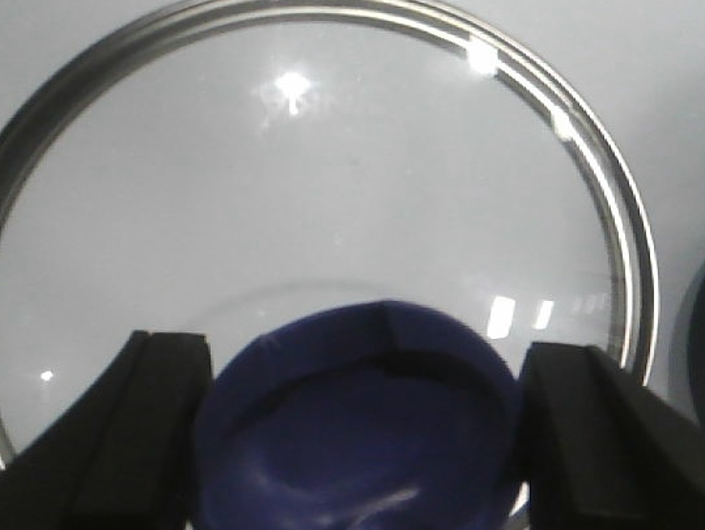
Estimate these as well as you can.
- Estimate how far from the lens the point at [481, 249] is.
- approximately 27.0 cm
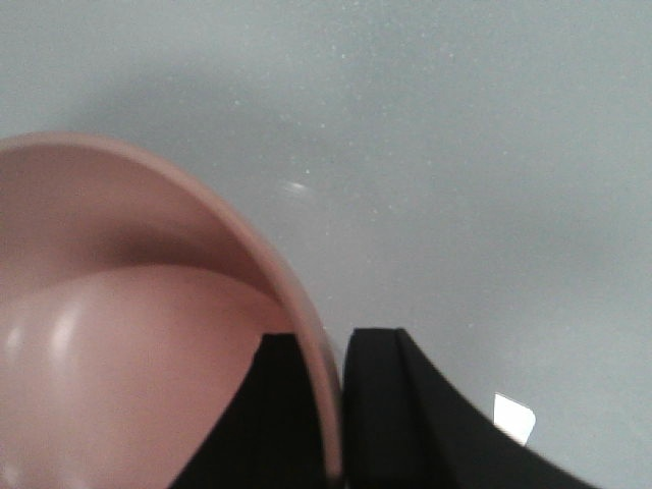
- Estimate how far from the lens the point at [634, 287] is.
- approximately 15.5 cm
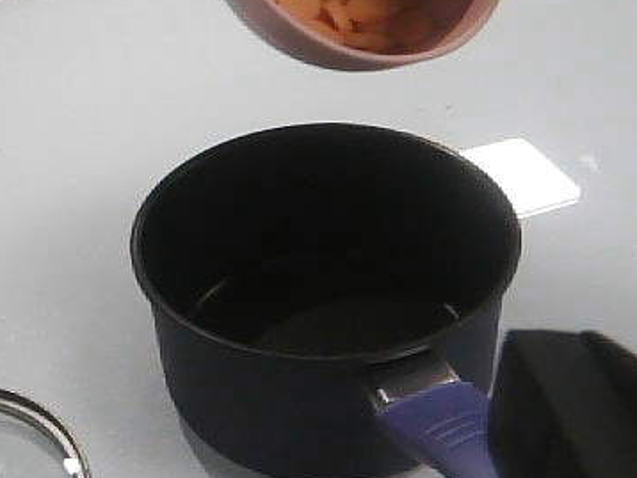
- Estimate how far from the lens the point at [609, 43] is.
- approximately 70.3 cm
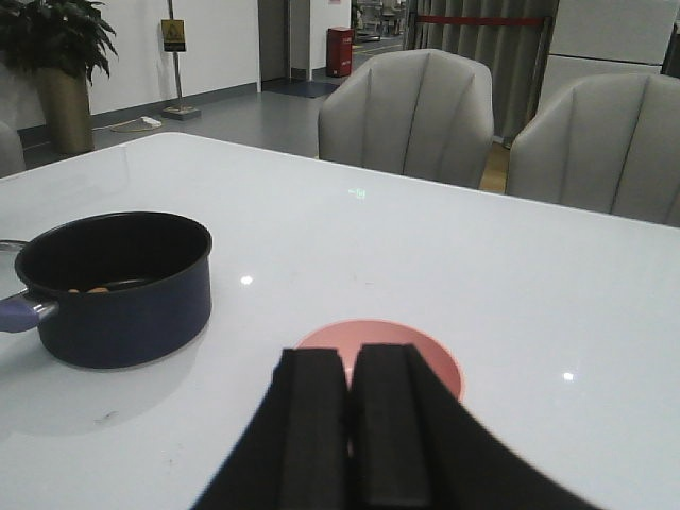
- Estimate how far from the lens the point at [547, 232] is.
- approximately 78.1 cm
